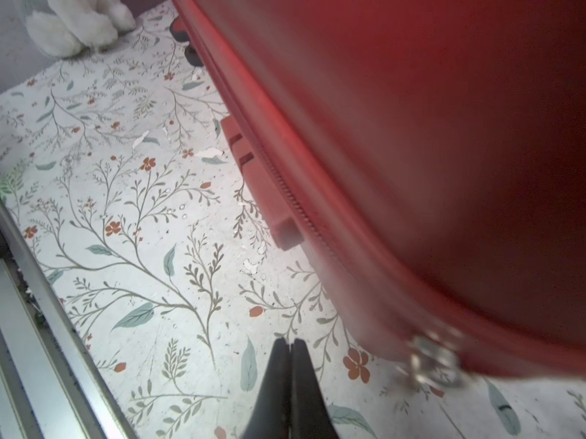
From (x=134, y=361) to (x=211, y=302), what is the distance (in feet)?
0.217

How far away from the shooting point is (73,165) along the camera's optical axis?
29.3 cm

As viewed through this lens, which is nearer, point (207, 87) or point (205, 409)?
point (205, 409)

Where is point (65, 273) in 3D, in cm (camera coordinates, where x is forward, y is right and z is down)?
(22.5, -21.1, 4.7)

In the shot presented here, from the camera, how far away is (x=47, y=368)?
0.618 feet

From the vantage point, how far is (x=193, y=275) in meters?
0.210

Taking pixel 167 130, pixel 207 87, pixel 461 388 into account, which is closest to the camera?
pixel 461 388

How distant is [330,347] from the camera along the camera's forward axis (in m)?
0.173

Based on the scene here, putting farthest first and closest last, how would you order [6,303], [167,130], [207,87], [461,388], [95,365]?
[207,87]
[167,130]
[6,303]
[95,365]
[461,388]

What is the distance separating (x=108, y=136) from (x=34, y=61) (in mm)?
324

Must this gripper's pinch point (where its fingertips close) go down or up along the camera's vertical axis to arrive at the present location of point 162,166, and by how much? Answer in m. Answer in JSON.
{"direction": "up", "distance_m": 0.105}

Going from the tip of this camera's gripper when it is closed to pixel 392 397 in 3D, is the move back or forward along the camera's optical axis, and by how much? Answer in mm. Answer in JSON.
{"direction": "forward", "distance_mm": 60}

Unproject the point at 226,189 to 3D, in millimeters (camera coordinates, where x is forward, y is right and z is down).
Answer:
(249, -67, -29)

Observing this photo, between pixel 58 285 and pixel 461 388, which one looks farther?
pixel 58 285

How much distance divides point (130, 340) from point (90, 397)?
0.039 metres

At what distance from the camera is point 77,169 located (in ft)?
0.947

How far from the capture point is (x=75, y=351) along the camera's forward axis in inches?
7.54

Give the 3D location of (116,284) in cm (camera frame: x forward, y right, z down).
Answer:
(21.4, -15.5, 5.3)

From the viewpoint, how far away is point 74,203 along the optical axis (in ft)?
0.868

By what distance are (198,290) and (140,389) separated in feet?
0.233

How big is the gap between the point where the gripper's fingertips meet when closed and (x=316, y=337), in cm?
8.8

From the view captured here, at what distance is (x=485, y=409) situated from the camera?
0.149 m

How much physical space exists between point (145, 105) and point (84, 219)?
17.0 centimetres

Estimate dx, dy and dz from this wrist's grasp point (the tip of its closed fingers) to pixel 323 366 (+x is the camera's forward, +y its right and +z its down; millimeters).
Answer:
(72, 21, 43)

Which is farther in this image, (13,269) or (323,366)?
(13,269)

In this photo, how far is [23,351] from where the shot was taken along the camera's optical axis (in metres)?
0.197

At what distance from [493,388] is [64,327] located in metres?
0.314
